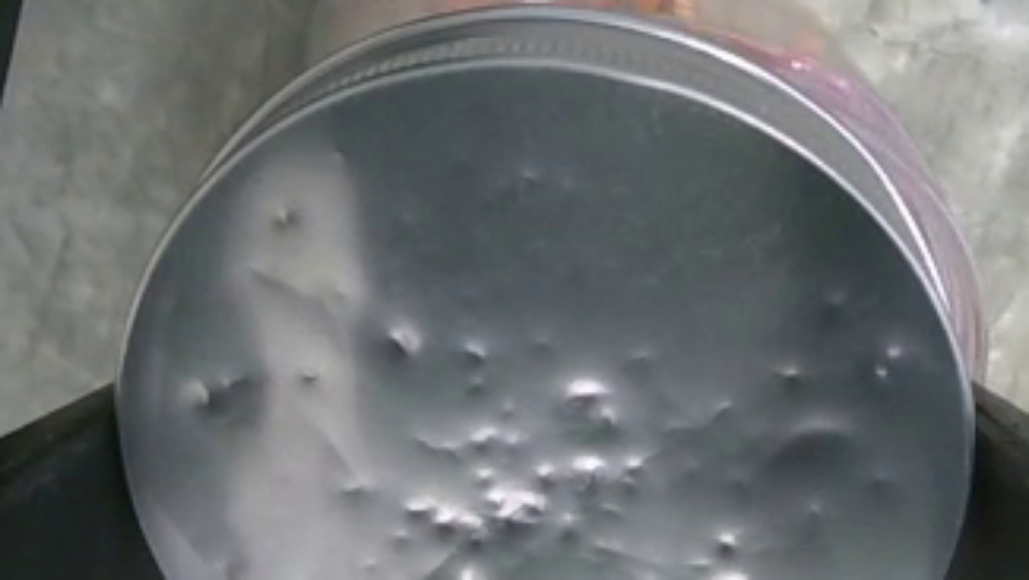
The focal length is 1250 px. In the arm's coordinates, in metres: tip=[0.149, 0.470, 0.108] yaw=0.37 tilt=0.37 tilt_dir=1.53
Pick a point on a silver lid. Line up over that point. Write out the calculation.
Silver lid: at (546, 397)
Going straight down, the gripper lands at: (550, 403)
Offset right in the picture: about -0.004 m
Offset up in the picture: about 0.024 m
Picture right, in the arm's axes = (cos(yaw), sin(yaw)) = (cos(0.37), sin(0.37)) = (0.932, 0.362)
Picture up, in the arm's axes = (-sin(yaw), cos(yaw)) = (-0.362, 0.932)
Move = offset right * picture right + offset up * picture up = -0.004 * (0.932, 0.362) + 0.024 * (-0.362, 0.932) = (-0.012, 0.021) m
New position = tip + move = (0.149, 0.470) + (-0.012, 0.021) = (0.137, 0.491) m
Length of the move = sqrt((-0.012)^2 + 0.021^2) = 0.024 m
Lined up already (within 0.02 m)? 0.024 >= 0.02, so no
